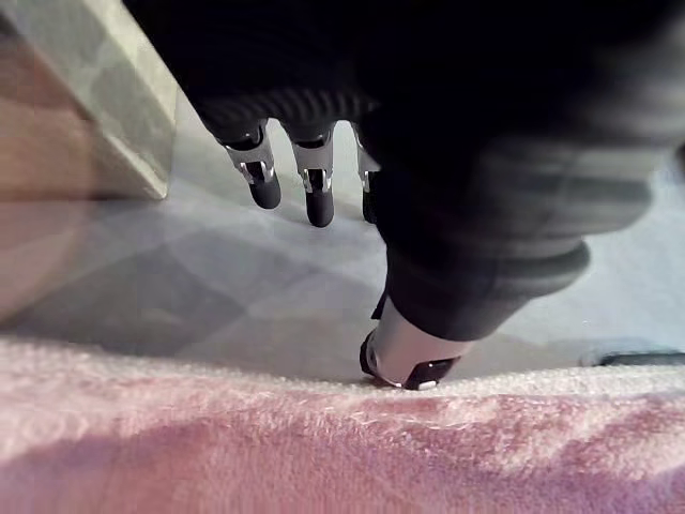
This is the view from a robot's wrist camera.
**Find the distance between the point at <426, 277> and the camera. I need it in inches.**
2.5 in

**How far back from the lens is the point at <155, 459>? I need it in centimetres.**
11.0 cm

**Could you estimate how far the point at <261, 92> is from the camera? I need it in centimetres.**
7.7 cm

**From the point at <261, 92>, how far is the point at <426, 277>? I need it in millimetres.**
58 mm

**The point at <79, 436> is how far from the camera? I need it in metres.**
0.114 m

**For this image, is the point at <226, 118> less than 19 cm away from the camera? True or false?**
True

